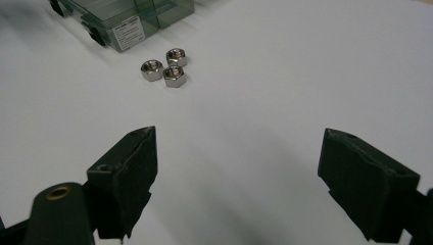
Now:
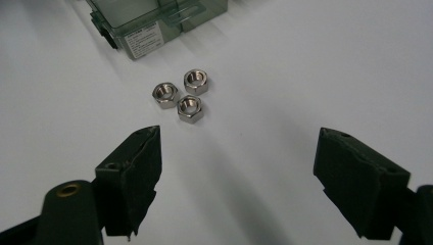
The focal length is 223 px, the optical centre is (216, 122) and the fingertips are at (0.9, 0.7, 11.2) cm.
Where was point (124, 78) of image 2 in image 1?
[113, 65]
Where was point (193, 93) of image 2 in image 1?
[175, 64]
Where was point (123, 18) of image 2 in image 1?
[110, 14]
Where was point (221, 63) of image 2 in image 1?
[195, 46]
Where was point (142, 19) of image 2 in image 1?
[126, 14]
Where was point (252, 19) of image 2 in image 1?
[216, 15]
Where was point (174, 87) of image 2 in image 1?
[158, 62]
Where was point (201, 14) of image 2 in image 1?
[173, 10]
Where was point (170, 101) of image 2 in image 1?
[156, 72]
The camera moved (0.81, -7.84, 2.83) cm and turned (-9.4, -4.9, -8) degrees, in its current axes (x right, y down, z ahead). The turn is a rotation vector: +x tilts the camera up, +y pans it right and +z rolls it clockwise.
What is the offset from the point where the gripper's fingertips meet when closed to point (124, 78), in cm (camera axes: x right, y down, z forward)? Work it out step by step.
In image 1: (113, 65)
Lens distortion: small
Without the rotation = (113, 65) rotated by (9.4, 4.9, 8) degrees = (141, 14)
Shift in y = 14 - 78 = -64 px
Pixels from centre = 14 - 122 = -108 px
Depth = (focal length * move down - pixels from centre * move ahead) / shift = (223 * (-7.84) - (-108) * 2.83) / (-64) = (-1748.32 - (-305.64)) / (-64) = -1442.68 / (-64) = 22.5 cm
Right of the camera = (x - centre x) * depth / focal length = (124 - 216) * 22.5 / 223 = -9.3 cm
Down from the camera = (y - centre y) * depth / focal length = (78 - 122) * 22.5 / 223 = -4.4 cm
From the fingertips = (right, down, depth) - fingertips = (-9.3, -4.4, 22.5) - (0.9, 0.7, 11.2) = (-10.2, -5.1, 11.3) cm
Between the fingers? no
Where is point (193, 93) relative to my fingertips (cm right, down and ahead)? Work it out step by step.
In image 1: (175, 64)
Lens distortion: small
Without the rotation = (175, 64) rotated by (9.4, 4.9, 8) degrees = (204, 20)
Shift in y = 20 - 93 = -73 px
Pixels from centre = 20 - 122 = -102 px
Depth = (focal length * move down - pixels from centre * move ahead) / shift = (223 * (-7.84) - (-102) * 2.83) / (-73) = (-1748.32 - (-288.66)) / (-73) = -1459.66 / (-73) = 20.0 cm
Right of the camera = (x - centre x) * depth / focal length = (193 - 216) * 20.0 / 223 = -2.1 cm
Down from the camera = (y - centre y) * depth / focal length = (93 - 122) * 20.0 / 223 = -2.6 cm
From the fingertips = (right, down, depth) - fingertips = (-2.1, -2.6, 20.0) - (0.9, 0.7, 11.2) = (-3.0, -3.3, 8.8) cm
Between the fingers? no
